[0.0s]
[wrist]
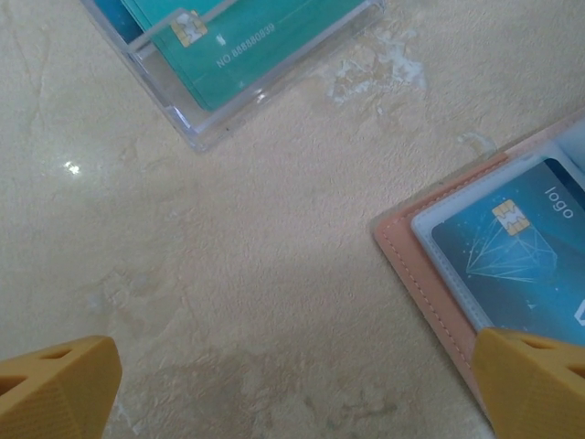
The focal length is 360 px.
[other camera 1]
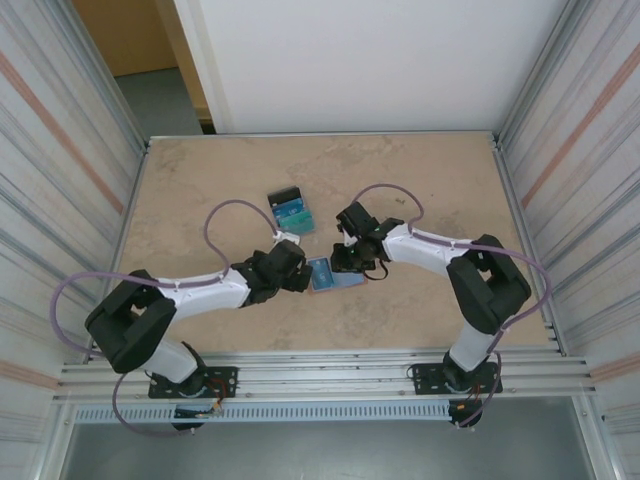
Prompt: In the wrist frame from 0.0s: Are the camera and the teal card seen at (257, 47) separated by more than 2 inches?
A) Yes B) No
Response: A)

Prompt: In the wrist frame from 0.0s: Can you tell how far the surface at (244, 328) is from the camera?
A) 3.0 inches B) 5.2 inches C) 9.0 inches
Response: B)

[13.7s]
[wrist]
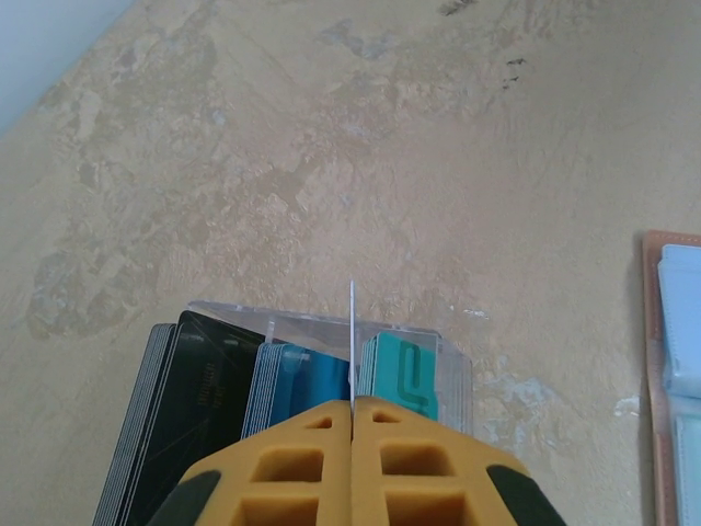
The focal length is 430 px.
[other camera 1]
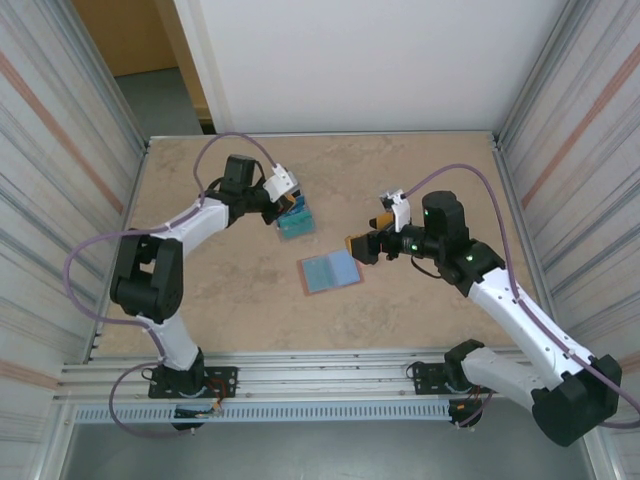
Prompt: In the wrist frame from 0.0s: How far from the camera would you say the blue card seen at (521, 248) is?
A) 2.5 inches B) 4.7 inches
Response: B)

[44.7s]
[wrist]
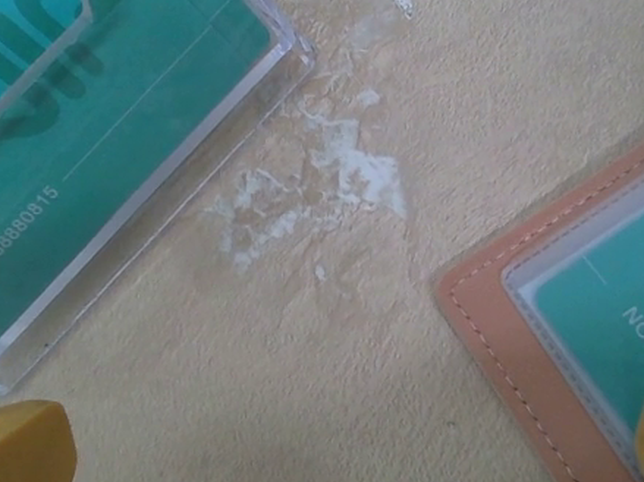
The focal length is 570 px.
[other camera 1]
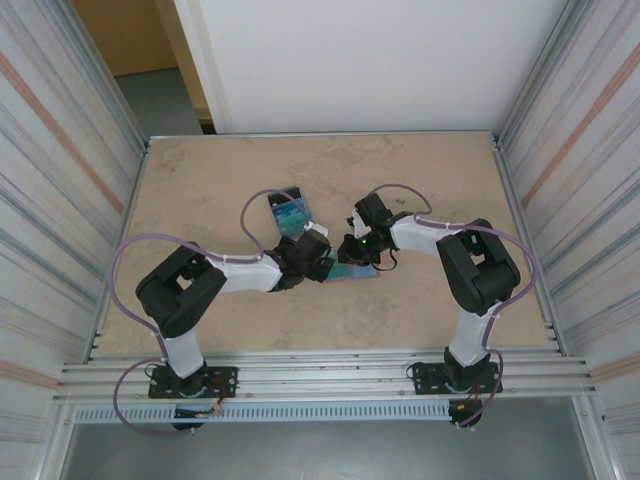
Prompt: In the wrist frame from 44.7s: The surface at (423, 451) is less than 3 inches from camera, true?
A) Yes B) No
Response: B)

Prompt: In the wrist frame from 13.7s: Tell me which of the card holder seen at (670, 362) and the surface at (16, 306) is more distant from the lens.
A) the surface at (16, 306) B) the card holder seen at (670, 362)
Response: A)

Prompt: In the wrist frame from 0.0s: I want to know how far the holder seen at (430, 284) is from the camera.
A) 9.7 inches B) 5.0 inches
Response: B)

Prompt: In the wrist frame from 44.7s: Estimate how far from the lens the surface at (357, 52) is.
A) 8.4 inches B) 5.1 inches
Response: B)

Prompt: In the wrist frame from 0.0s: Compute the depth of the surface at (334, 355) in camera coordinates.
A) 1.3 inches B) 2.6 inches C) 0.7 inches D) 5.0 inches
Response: D)

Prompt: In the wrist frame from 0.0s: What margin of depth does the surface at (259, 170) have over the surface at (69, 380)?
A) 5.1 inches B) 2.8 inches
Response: B)

